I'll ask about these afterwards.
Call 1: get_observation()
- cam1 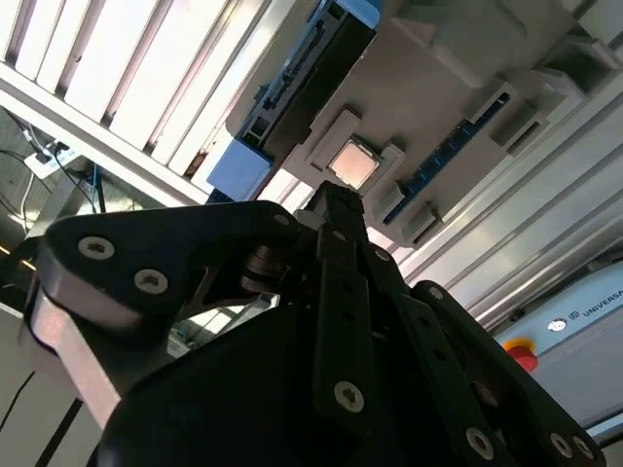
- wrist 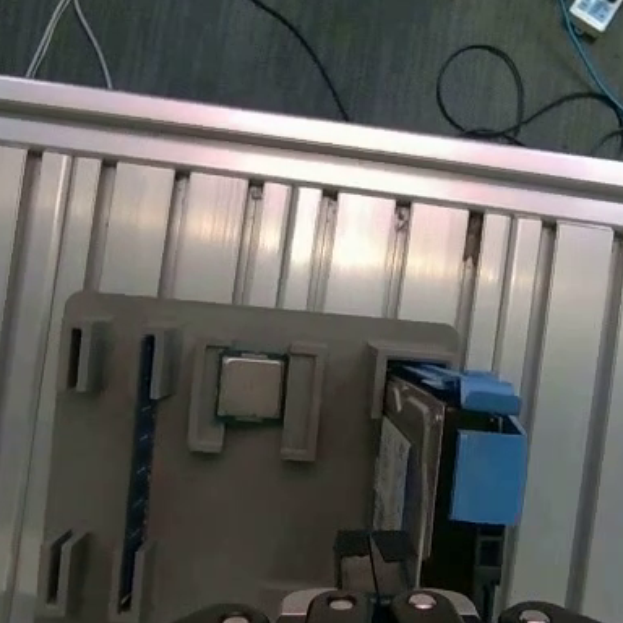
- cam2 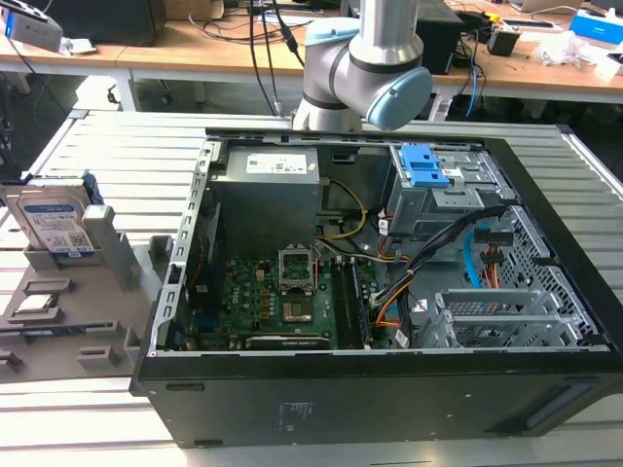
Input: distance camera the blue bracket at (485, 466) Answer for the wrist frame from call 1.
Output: 18.6 cm
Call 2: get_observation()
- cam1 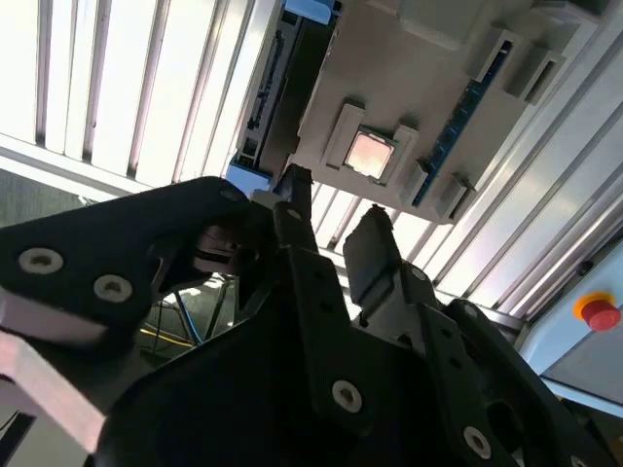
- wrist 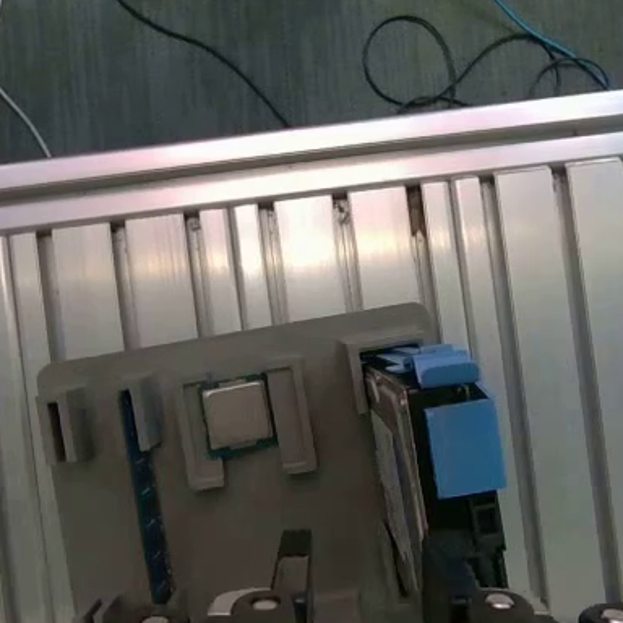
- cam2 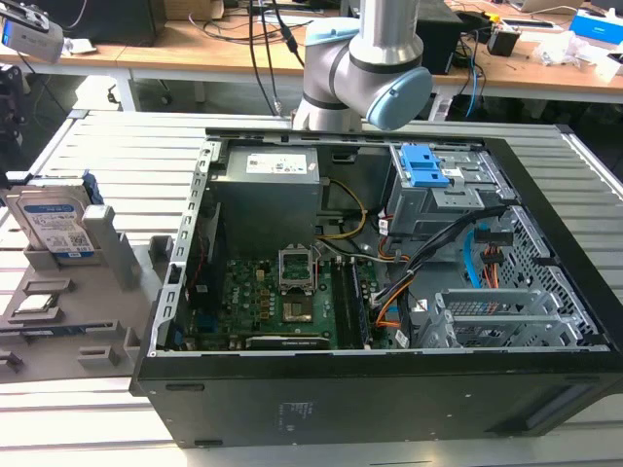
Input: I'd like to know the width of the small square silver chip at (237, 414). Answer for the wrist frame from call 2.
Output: 3.2 cm
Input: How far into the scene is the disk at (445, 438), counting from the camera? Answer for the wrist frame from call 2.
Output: 18.4 cm
